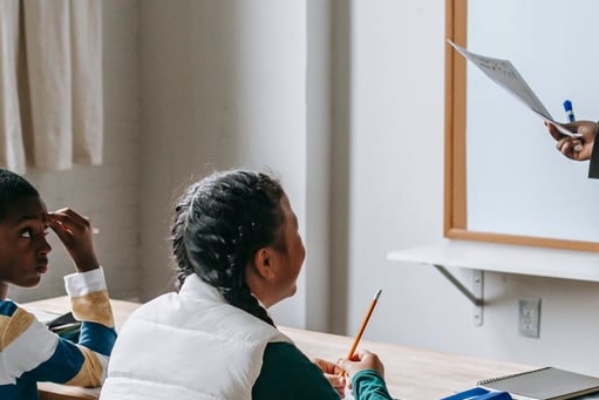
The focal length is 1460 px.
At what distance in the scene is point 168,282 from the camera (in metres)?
4.72

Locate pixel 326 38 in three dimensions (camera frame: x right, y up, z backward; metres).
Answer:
(0.08, 0.49, -4.39)

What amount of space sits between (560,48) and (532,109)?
0.86 ft

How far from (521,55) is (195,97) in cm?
117

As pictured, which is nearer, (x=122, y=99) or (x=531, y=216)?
(x=531, y=216)

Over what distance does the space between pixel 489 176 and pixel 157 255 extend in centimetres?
126

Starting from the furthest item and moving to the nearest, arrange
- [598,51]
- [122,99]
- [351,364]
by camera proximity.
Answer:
1. [122,99]
2. [598,51]
3. [351,364]

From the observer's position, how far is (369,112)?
4.33 metres

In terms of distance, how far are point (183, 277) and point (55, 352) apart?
464 millimetres

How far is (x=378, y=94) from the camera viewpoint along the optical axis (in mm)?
4309

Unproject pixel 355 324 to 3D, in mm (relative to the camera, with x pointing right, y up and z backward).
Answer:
(173, -381, -4491)

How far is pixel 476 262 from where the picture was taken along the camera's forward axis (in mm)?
3959

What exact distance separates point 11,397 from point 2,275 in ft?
0.79

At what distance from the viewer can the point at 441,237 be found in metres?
4.23

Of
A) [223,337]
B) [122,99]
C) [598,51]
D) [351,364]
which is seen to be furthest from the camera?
[122,99]

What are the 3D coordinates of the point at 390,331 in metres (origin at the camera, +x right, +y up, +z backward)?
(0.28, -0.39, -4.39)

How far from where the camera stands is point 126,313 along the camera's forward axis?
3348mm

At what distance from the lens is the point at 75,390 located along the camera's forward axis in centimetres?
266

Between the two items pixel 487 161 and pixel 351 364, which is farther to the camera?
pixel 487 161

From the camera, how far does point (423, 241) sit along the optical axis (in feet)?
14.0

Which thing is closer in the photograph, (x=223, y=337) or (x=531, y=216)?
(x=223, y=337)

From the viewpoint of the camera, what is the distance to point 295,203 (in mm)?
4410

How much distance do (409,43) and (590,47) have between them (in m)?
0.61
